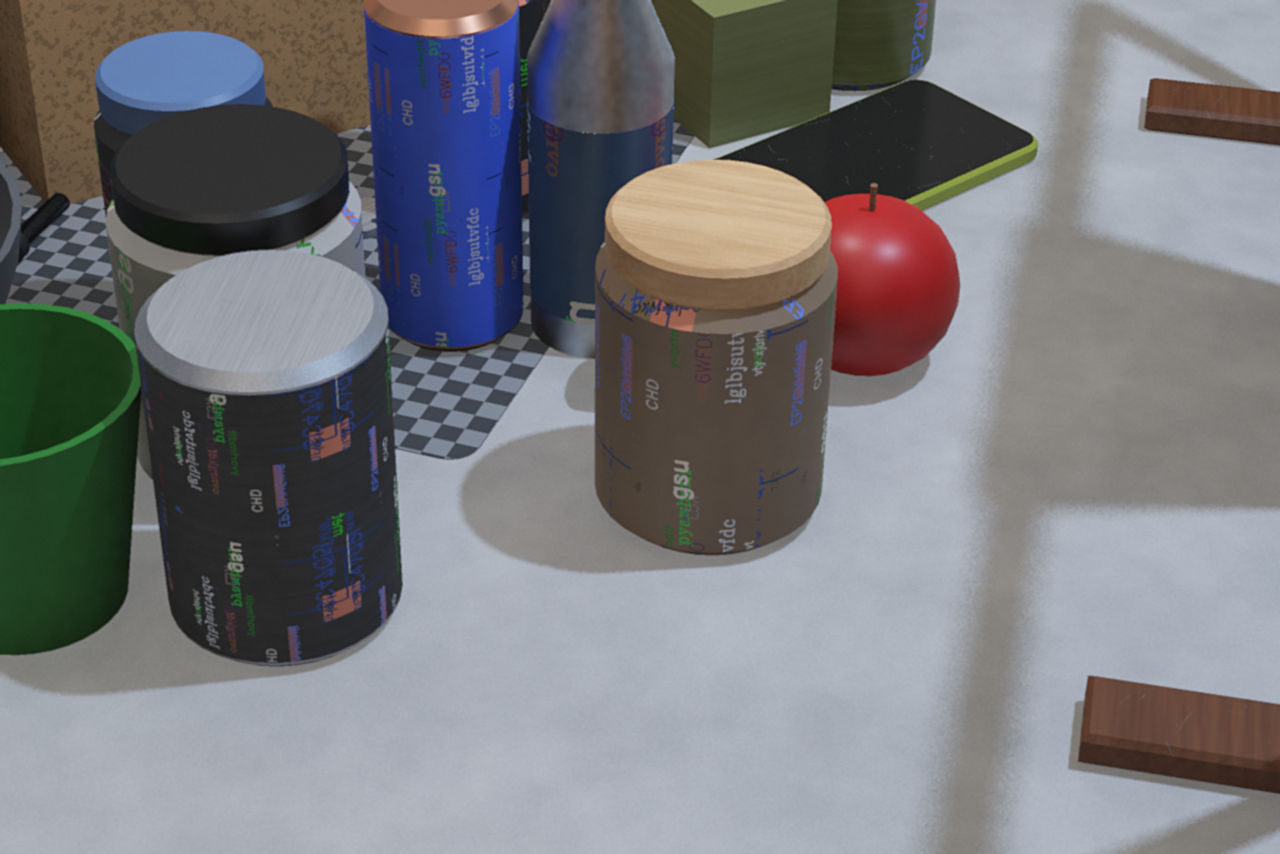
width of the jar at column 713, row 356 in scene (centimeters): 7.5
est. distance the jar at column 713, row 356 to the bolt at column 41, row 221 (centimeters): 33.2
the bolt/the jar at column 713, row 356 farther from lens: bolt
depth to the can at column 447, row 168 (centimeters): 84.0
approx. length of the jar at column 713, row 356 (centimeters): 12.8
